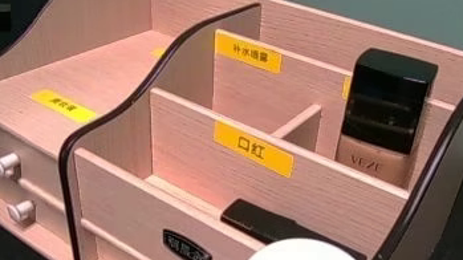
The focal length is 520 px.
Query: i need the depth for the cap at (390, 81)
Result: 24.5 cm
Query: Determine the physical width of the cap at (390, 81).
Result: 3.5 cm
